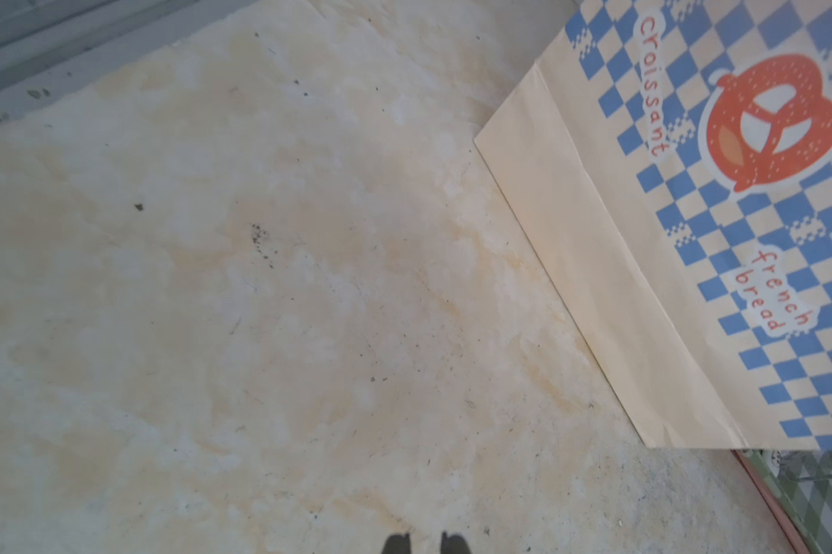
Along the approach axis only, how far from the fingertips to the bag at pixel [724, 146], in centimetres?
13.9
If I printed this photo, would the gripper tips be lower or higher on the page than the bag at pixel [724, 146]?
lower
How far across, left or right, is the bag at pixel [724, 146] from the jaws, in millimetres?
right 145
